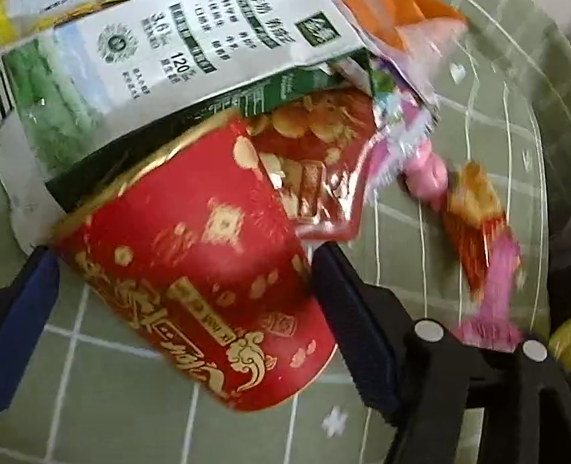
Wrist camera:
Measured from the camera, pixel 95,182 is 11.5 centimeters away.
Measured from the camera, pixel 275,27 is 14.6 centimeters away.
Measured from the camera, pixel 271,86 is 14.8 centimeters away.
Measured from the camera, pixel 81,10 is 12.8 centimeters away.
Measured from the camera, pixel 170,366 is 14.6 centimeters away.
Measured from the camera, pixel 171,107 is 12.8 centimeters away.
